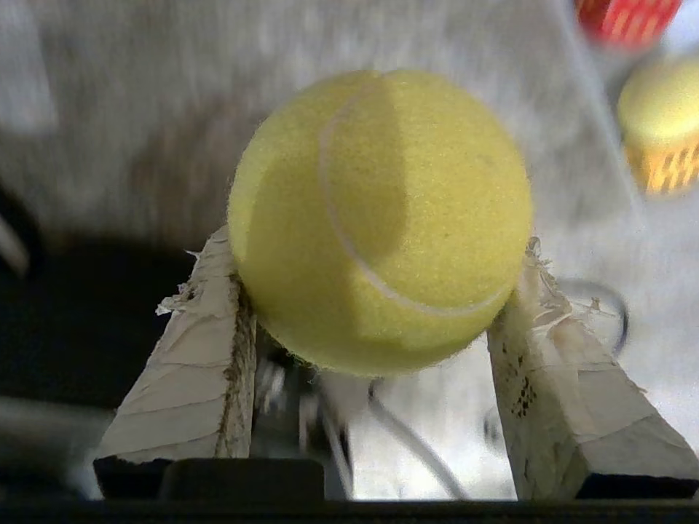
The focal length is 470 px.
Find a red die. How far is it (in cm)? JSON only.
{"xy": [626, 22], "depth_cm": 31.0}
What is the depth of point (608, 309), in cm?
57.2
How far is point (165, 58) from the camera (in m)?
0.355
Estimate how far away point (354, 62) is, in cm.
36.4
